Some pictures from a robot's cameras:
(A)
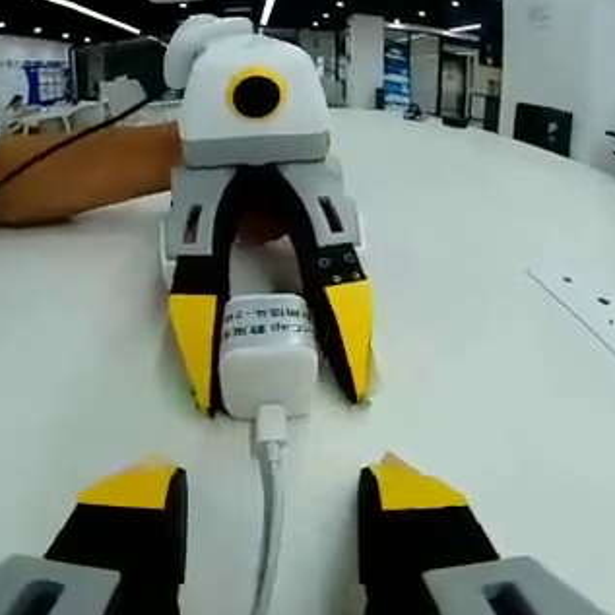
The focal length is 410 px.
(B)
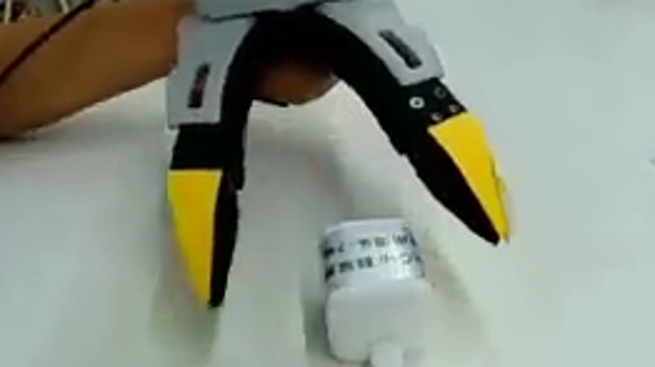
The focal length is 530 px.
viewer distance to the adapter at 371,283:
164 mm.
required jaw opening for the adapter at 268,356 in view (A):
34 mm.
